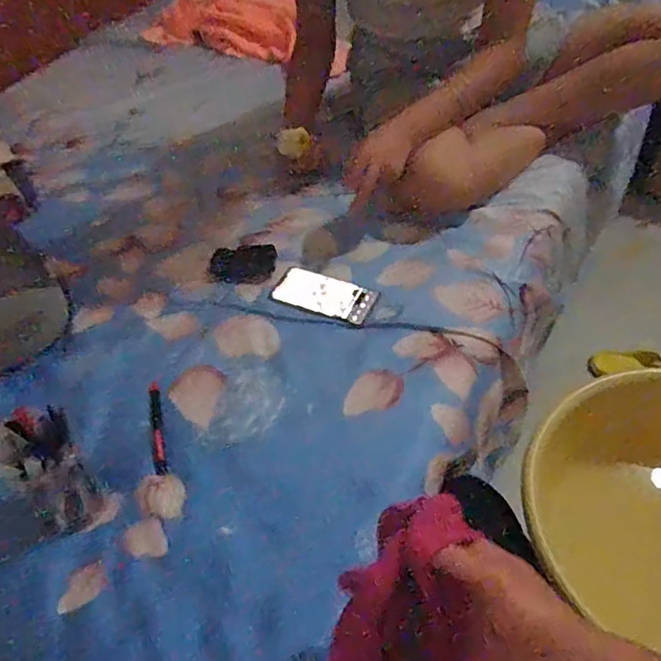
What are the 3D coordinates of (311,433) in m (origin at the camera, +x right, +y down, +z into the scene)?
(-0.024, 0.128, 0.688)

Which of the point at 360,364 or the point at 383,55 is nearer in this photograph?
the point at 360,364

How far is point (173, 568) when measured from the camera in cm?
57.9

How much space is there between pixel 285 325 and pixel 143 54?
42.48 inches

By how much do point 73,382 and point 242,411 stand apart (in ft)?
0.792

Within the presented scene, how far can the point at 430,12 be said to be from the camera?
0.988 meters

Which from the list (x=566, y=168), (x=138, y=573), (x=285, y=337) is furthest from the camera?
(x=566, y=168)

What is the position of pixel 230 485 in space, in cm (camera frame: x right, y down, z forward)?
(-11.7, 18.1, 64.5)

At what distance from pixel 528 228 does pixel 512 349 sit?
0.226 meters

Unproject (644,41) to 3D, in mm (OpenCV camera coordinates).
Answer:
(510, -470, 901)

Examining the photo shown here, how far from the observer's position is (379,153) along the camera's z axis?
0.941m

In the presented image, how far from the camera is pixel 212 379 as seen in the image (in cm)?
74.8

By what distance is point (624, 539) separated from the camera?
0.721m

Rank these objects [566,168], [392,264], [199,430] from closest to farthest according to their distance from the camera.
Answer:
[199,430]
[392,264]
[566,168]

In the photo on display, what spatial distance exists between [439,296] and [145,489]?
0.475 meters

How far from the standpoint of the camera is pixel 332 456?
66.8 centimetres

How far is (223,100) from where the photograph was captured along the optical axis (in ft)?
5.257

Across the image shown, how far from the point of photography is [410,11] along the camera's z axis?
3.285 feet

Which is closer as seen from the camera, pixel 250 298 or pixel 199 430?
pixel 199 430

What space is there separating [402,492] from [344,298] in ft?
1.017

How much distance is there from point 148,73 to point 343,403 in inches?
47.62

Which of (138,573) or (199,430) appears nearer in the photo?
(138,573)

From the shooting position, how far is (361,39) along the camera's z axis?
106.7 cm
